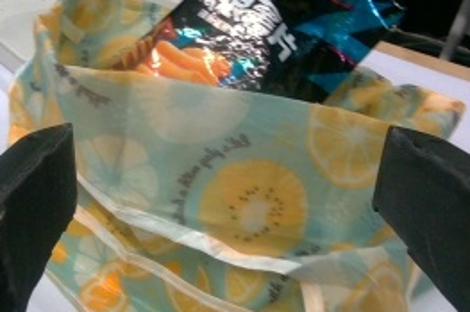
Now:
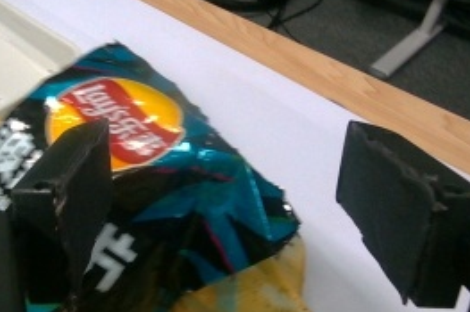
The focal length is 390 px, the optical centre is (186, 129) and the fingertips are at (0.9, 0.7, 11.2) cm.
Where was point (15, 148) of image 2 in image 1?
out of view
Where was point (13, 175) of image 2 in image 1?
[219, 1]
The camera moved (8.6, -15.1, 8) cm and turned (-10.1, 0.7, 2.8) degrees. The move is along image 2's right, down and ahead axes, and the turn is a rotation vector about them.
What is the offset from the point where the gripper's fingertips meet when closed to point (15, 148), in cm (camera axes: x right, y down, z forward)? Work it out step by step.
Match in image 1: out of view, so can't triangulate
Depth by eye ≈ 16.6 cm
Right of the camera = (x - centre x) · depth / focal length = (15 - 186) · 16.6 / 390 = -7.3 cm
Down from the camera = (y - centre y) · depth / focal length = (148 - 129) · 16.6 / 390 = 0.8 cm
From the fingertips = (right, down, depth) - fingertips = (-7.3, 0.8, 16.6) - (0.9, 0.7, 11.2) = (-8.2, 0.1, 5.4) cm
Is that point where the fingertips would close? no
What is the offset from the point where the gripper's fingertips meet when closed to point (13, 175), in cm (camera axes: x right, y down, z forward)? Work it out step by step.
Match in image 1: (219, 1)
Lens distortion: small
Corrected for the turn = (219, 1) rotated by (10.1, -0.7, -2.8) degrees = (208, -82)
Parallax in y = -82 - 175 = -257 px
Pixels from centre = -82 - 129 = -211 px
Depth = (focal length · move down - pixels from centre · move ahead) / parallax = (390 · (-15.1) - (-211) · 8) / (-257) = (-5889 - (-1688)) / (-257) = -4201 / (-257) = 16.3 cm
Right of the camera = (x - centre x) · depth / focal length = (13 - 186) · 16.3 / 390 = -7.2 cm
Down from the camera = (y - centre y) · depth / focal length = (175 - 129) · 16.3 / 390 = 1.9 cm
From the fingertips = (right, down, depth) - fingertips = (-7.2, 1.9, 16.3) - (0.9, 0.7, 11.2) = (-8.1, 1.2, 5.1) cm
Is that point where the fingertips would close? no
